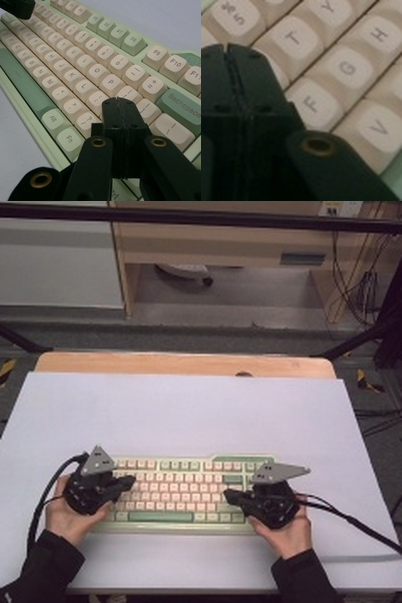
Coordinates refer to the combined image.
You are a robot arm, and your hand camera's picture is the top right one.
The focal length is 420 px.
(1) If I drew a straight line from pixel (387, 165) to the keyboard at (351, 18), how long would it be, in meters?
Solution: About 0.052 meters.
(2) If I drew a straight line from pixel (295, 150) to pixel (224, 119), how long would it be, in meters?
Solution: About 0.014 meters.
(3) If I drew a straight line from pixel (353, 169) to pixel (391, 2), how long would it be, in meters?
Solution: About 0.105 meters.
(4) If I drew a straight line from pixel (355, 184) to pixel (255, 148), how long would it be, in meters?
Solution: About 0.019 meters.
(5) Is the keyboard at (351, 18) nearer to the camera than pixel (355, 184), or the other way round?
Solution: Pixel (355, 184).
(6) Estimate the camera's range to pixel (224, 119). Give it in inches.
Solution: About 2.9 inches.
